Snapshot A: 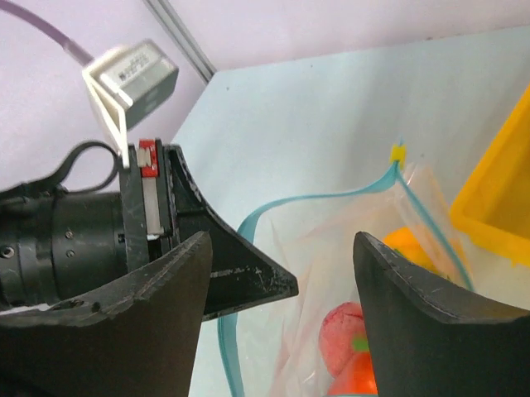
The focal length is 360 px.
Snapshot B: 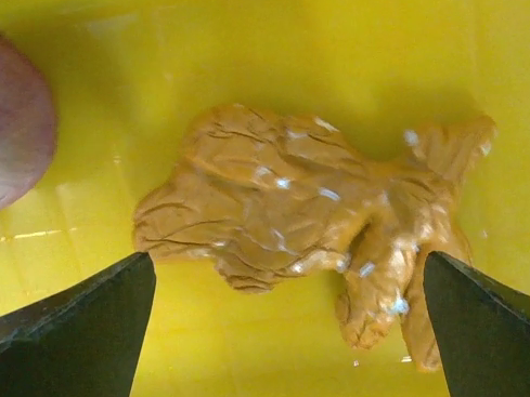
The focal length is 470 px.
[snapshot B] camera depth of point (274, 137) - 0.16 m
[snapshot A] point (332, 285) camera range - 0.41 m
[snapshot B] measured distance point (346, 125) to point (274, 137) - 0.03 m
